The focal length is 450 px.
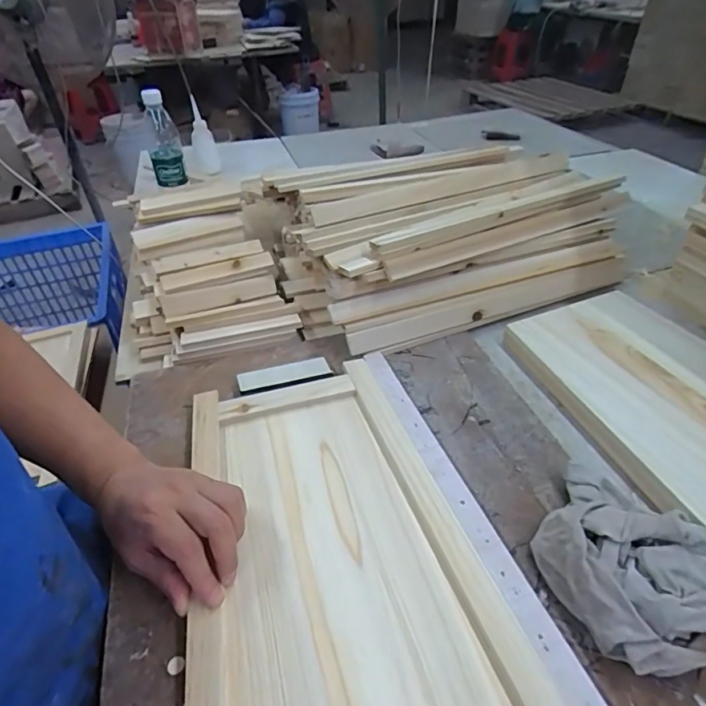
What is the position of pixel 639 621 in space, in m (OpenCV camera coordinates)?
(0.203, 0.191, 0.323)

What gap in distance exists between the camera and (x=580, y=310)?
644 mm

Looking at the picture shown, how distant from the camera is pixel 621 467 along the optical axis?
18.64 inches

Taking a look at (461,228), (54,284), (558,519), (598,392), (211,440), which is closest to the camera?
(558,519)

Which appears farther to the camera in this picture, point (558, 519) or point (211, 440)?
point (211, 440)

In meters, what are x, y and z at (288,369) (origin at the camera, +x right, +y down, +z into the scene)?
(-0.081, 0.020, 0.569)

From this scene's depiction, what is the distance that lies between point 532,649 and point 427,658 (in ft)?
0.25

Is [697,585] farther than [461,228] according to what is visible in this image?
No

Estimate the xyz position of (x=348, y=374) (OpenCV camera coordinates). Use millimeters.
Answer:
(-6, 26, 551)

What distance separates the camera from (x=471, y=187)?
2.411ft

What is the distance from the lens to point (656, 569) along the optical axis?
33.8 centimetres

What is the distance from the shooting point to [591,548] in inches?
14.24

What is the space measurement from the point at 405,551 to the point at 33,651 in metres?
0.27

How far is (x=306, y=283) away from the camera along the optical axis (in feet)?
2.26

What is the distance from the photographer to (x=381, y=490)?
438 millimetres

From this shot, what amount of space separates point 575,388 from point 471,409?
0.13 meters

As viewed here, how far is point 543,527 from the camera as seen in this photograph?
0.40 meters

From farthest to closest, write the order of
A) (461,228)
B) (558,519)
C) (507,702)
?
1. (461,228)
2. (558,519)
3. (507,702)

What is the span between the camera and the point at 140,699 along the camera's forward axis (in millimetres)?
323

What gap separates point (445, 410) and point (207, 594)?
307mm

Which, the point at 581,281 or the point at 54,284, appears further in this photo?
the point at 54,284

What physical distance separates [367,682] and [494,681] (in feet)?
0.30

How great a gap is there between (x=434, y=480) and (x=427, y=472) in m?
0.01
